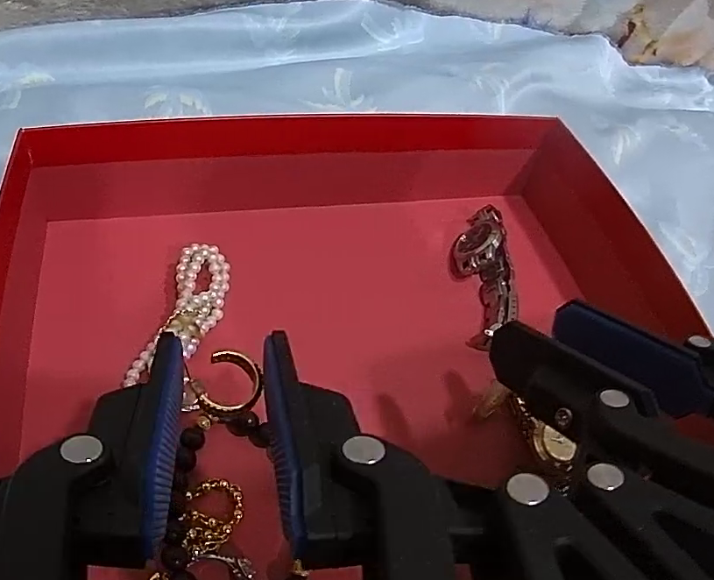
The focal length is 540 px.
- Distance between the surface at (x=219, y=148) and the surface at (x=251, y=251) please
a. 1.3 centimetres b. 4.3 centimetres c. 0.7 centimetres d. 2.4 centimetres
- b
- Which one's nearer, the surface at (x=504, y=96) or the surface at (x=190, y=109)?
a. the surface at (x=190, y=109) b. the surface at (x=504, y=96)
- a
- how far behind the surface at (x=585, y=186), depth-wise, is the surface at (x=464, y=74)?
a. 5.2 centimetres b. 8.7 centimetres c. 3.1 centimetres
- a
